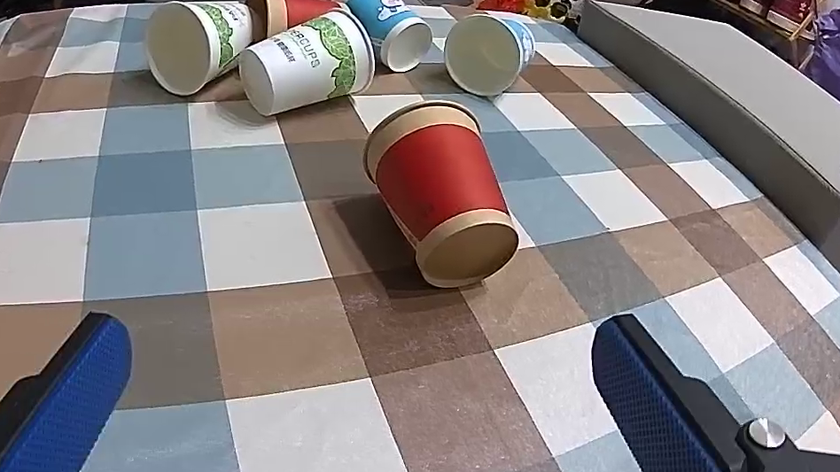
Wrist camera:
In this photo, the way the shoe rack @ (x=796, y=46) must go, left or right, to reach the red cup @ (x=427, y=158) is left.
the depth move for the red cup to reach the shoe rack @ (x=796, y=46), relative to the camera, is farther
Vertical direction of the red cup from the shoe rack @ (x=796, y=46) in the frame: down
